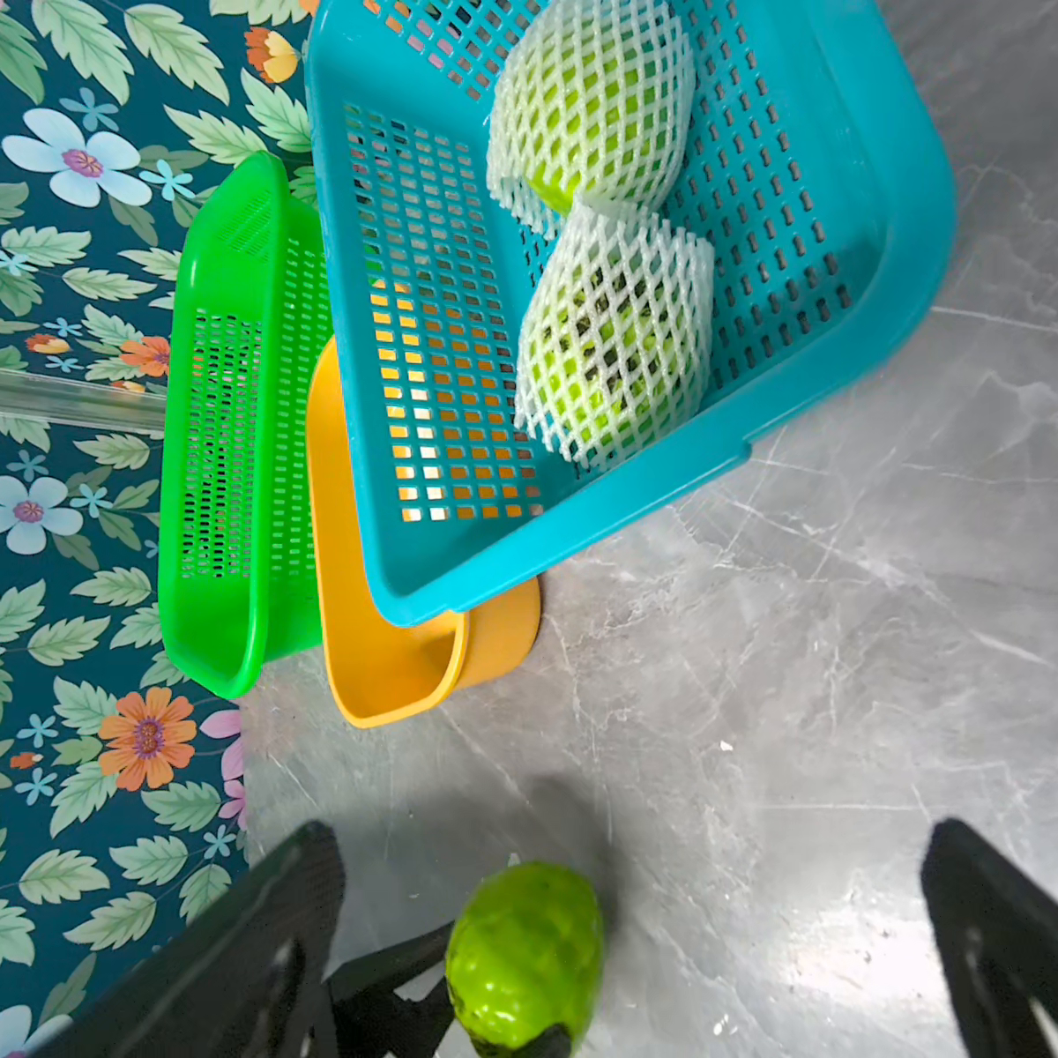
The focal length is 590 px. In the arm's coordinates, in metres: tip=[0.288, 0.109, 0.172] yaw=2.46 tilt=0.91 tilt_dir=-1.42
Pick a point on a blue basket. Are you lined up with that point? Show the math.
Blue basket: pixel (815, 185)
Spot straight below the gripper: (931, 703)
Gap right in the image ≈ -0.034 m
Gap up in the image ≈ 0.194 m
Image right, in the arm's axes = (cos(yaw), sin(yaw)) = (cos(2.46), sin(2.46)) = (-0.777, 0.630)
Image up, in the arm's axes = (-sin(yaw), cos(yaw)) = (-0.630, -0.777)
Move = gap right · image right + gap up · image up = -0.034 · (-0.777, 0.630) + 0.194 · (-0.630, -0.777) = (-0.096, -0.172) m
New position = tip + move = (0.288, 0.109) + (-0.096, -0.172) = (0.192, -0.063) m
Distance to move = √((-0.096)² + (-0.172)²) = 0.197 m
Lined up (within 0.02 m)? 0.197 ≥ 0.02, so no
